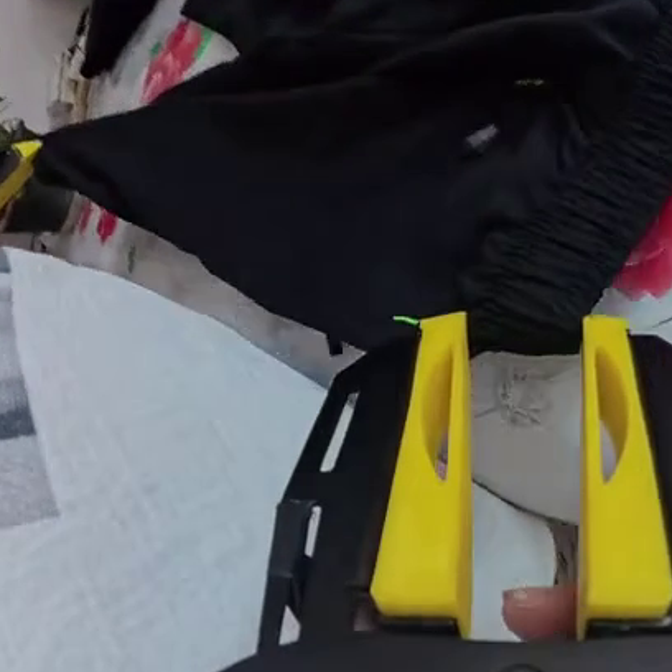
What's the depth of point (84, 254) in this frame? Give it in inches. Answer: 31.2
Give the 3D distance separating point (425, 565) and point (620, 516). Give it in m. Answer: 0.031
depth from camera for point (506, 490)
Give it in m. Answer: 0.233
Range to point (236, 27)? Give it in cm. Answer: 42.6
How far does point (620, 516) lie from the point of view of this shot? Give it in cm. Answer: 5.9
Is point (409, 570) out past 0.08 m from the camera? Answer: nope
